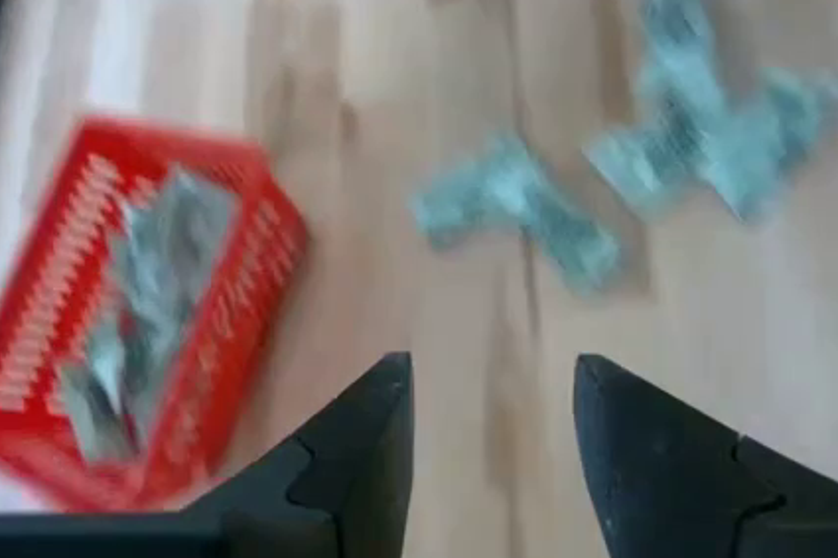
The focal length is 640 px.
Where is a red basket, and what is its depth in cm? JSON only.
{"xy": [8, 424], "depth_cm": 27.8}
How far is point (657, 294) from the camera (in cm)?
22.7
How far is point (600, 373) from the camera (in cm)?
9.6
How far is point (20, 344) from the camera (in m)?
0.28
